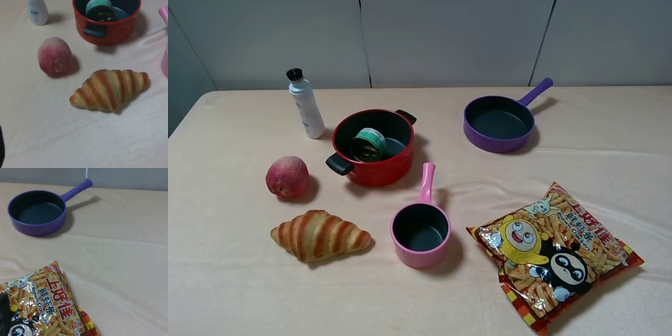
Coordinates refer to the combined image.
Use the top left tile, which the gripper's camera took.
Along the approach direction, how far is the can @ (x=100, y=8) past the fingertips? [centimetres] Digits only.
36.0
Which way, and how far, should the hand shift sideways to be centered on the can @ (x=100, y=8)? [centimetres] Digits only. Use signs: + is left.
-5.0
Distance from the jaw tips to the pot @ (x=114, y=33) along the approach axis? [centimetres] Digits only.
32.5
